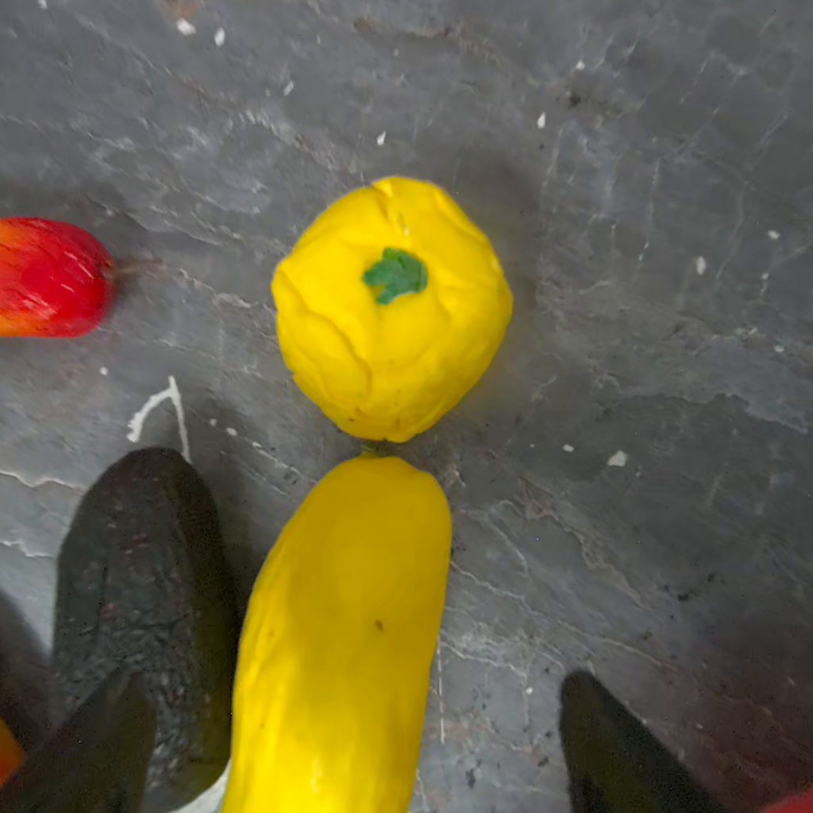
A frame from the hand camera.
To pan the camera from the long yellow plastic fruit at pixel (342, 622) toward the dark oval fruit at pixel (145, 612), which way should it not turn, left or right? right
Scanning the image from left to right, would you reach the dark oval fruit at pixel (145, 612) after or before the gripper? before
